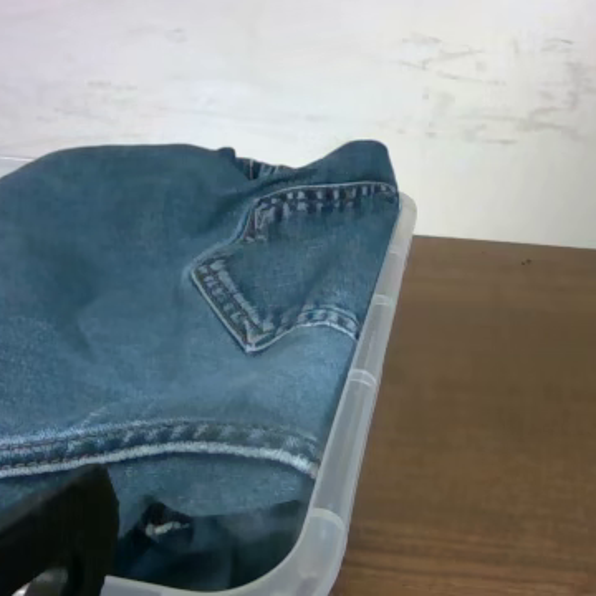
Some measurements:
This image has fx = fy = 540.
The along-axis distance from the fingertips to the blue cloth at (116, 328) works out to 0.120 m.
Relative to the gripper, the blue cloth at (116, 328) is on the left.
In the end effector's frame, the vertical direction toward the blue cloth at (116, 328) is down.
